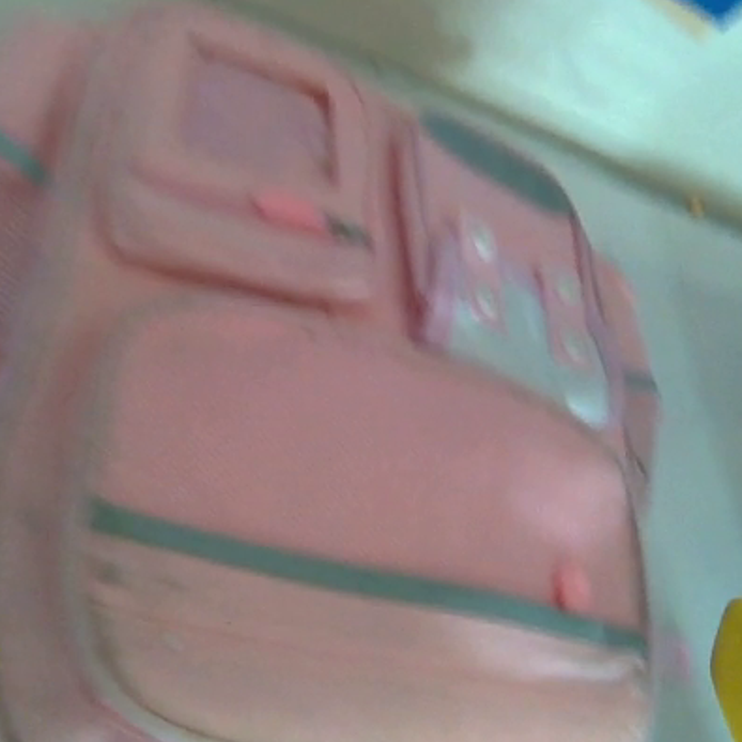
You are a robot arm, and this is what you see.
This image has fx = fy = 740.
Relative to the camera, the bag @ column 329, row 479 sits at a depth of 24.3 cm.
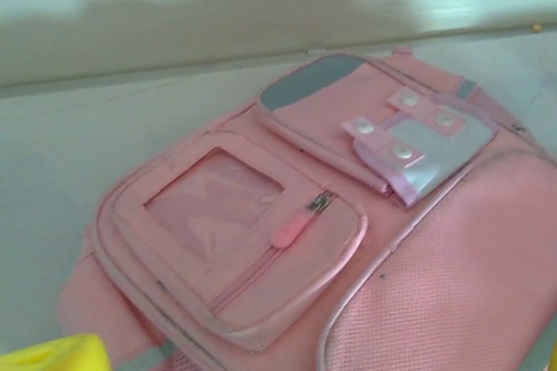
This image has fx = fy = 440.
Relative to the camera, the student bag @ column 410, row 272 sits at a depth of 24.0 cm.
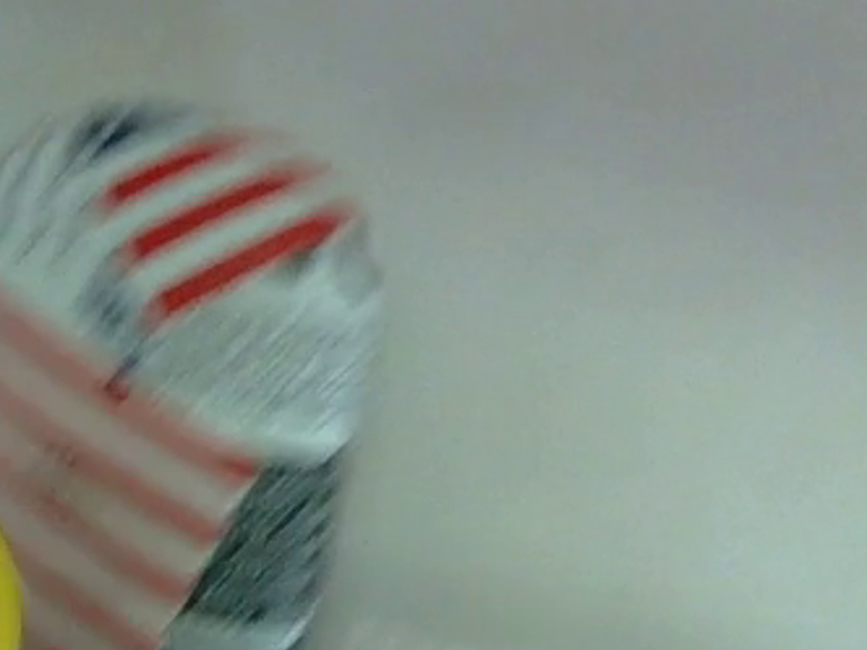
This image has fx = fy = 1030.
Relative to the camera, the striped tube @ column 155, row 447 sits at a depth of 12.8 cm.
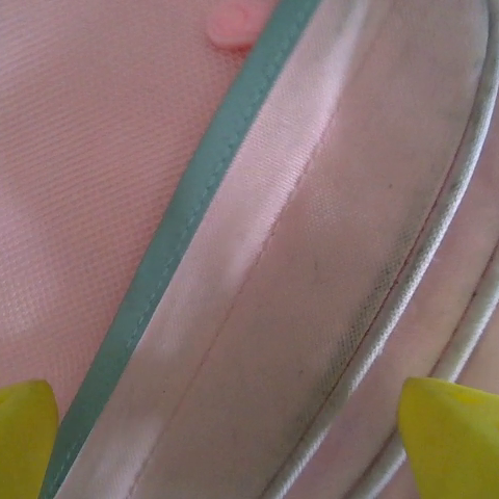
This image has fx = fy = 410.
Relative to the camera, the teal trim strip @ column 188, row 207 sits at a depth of 10.7 cm.
